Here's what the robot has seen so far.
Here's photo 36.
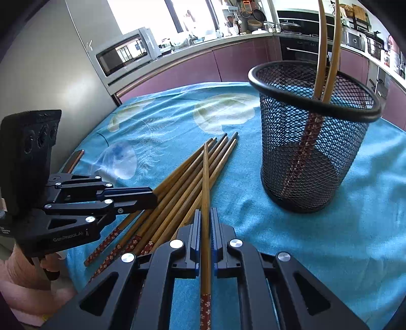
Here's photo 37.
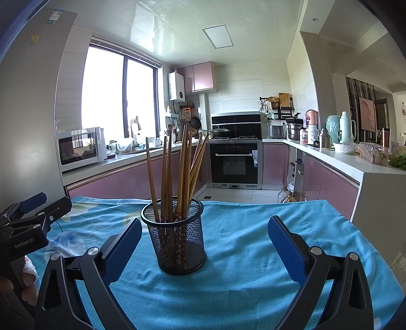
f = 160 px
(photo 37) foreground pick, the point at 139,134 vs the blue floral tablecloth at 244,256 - the blue floral tablecloth at 244,256
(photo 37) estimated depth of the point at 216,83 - 104 inches
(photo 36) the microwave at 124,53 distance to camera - 23 inches
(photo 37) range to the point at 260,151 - 86 inches
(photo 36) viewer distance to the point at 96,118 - 18 inches
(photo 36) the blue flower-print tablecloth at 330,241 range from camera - 3 inches
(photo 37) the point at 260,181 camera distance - 92 inches
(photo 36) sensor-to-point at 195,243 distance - 3 inches
